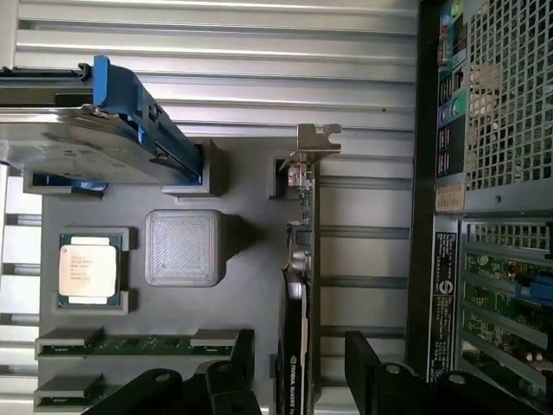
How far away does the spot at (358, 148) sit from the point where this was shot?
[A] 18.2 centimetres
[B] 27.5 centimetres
B
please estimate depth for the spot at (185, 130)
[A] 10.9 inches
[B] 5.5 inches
A
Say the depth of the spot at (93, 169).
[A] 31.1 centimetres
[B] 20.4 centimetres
B
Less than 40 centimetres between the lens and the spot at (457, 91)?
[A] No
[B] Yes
B
